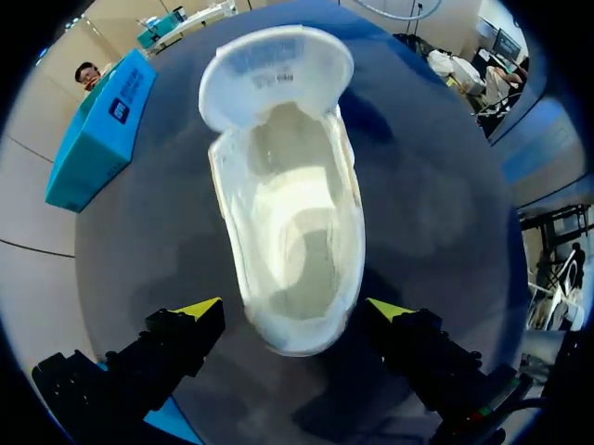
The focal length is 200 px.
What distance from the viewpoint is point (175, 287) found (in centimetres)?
21.1

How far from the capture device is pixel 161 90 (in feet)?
1.01

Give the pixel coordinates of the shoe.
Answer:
(292,223)

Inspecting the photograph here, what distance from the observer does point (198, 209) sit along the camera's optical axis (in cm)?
22.6

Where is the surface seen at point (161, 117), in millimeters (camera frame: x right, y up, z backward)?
(-269, 221, -279)

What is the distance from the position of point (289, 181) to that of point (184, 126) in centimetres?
23.1

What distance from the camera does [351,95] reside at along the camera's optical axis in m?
0.23

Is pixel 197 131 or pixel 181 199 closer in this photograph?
pixel 181 199

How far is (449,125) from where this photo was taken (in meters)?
0.20

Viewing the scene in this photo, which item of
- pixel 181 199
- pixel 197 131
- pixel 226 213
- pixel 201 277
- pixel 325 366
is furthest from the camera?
pixel 197 131

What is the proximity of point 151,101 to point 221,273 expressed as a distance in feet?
1.49

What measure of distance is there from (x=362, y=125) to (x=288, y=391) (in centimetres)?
34.1

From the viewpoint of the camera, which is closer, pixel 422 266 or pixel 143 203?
pixel 422 266

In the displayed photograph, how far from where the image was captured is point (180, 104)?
0.908 feet

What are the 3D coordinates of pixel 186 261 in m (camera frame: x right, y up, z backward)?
(-0.136, -0.043, -0.215)

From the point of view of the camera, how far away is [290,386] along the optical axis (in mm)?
173

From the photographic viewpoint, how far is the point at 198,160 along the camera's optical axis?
240 mm

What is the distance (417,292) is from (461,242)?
89 millimetres
